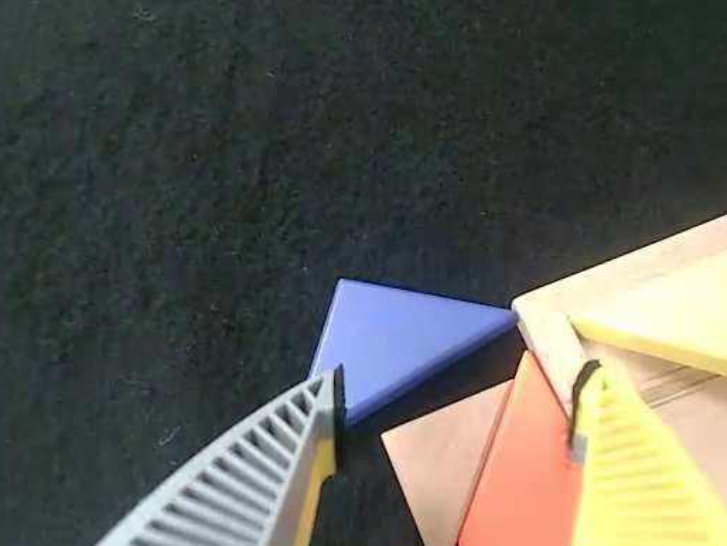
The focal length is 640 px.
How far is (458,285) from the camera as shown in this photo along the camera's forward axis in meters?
0.179

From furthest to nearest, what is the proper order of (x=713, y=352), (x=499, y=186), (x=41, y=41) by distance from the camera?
(x=41, y=41) → (x=499, y=186) → (x=713, y=352)

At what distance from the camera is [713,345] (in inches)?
5.66

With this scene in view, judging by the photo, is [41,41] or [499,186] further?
[41,41]

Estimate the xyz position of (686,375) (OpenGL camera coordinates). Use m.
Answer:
(0.077, -0.024, -0.149)

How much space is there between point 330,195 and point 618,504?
131mm

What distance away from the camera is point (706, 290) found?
0.151 m

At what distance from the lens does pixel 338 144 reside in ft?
0.677

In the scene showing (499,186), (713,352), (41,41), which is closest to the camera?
(713,352)

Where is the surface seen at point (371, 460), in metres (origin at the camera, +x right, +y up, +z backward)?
(0.002, -0.048, -0.162)

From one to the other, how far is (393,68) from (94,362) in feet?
0.432

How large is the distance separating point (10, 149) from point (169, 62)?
0.062m

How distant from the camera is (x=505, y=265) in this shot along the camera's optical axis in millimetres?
178

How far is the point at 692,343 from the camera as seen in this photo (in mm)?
145

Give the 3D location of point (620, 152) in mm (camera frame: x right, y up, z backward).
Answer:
(76, 36, -187)

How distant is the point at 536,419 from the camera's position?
0.148 m

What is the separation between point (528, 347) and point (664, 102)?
0.092 meters

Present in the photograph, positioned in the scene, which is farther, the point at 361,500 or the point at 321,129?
the point at 321,129

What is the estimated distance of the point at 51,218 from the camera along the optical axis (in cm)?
21.4

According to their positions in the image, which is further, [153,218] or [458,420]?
[153,218]

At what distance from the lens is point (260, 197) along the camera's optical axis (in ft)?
0.666

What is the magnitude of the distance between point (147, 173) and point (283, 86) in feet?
0.176

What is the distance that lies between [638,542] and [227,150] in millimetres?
171
